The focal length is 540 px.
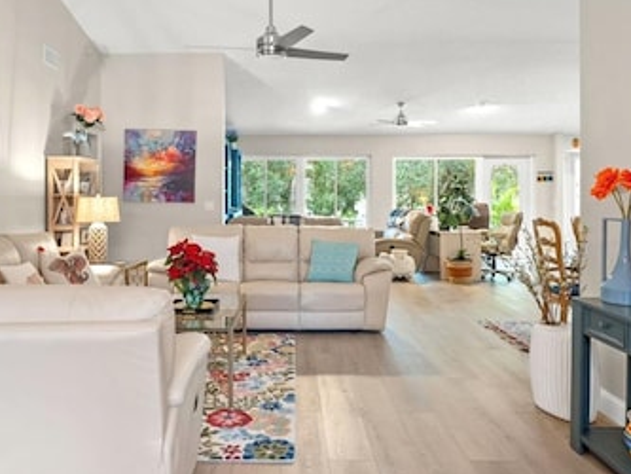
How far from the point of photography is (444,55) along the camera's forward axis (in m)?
6.87

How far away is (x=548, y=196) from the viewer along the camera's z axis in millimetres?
11164

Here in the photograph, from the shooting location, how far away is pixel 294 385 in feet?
11.9

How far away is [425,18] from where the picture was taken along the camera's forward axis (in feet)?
19.1

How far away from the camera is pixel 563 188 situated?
11019 mm

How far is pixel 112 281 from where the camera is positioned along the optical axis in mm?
4887

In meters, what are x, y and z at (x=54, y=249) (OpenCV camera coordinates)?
(-2.35, 0.11, 4.73)

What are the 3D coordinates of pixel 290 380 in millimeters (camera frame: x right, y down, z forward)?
(-177, 960, 3712)

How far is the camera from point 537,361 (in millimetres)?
3273

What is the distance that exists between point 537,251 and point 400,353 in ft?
4.84

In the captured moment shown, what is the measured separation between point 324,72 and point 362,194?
4.17 m

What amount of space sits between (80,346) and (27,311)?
213mm

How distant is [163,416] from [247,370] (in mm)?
2161

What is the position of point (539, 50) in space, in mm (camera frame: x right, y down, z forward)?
(2735, -2308, 6663)

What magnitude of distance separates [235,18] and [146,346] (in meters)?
5.04

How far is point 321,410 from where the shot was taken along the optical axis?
3236 millimetres

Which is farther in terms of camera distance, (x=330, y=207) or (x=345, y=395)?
(x=330, y=207)

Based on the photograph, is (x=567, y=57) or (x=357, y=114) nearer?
(x=567, y=57)

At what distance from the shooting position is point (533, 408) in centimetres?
332

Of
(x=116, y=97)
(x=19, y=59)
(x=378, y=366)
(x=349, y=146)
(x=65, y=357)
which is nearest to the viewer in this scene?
(x=65, y=357)

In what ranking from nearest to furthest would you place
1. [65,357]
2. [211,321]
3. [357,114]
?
[65,357] → [211,321] → [357,114]

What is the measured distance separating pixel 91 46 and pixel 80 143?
1437 mm

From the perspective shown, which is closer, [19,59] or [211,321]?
[211,321]
